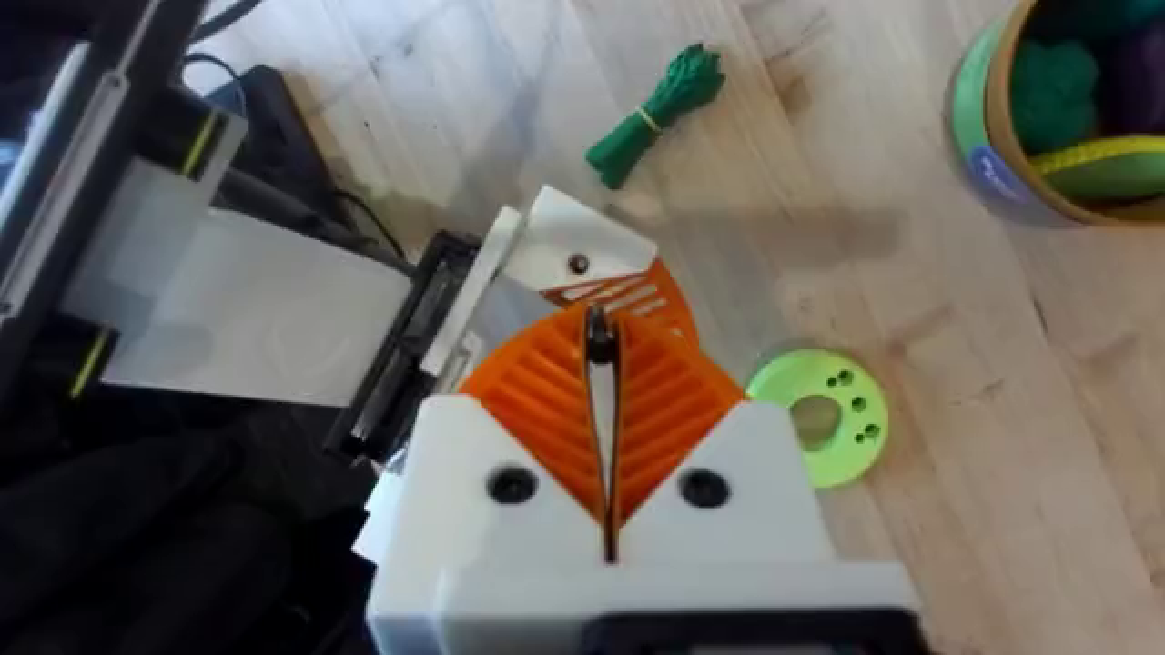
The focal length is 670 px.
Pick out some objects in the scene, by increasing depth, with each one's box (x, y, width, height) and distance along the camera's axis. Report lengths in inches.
yellow-green object: [69, 328, 42, 72], 6.7 in
round container: [950, 0, 215, 224], 13.1 in
yellow-green object: [1030, 135, 135, 65], 13.3 in
green yarn bundle: [1010, 40, 89, 115], 13.5 in
green yarn bundle: [586, 44, 138, 145], 15.3 in
yellow-green object: [746, 349, 144, 139], 16.4 in

